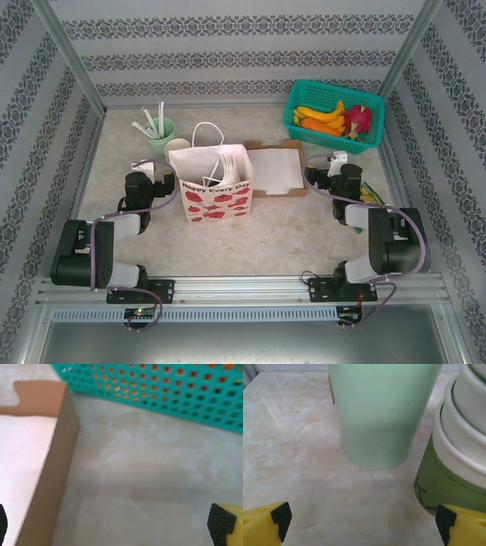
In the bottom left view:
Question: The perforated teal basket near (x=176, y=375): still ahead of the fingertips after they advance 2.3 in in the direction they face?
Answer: Yep

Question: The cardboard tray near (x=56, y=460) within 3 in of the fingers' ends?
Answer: Nope

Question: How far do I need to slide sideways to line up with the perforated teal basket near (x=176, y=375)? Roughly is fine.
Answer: Right by 2 in

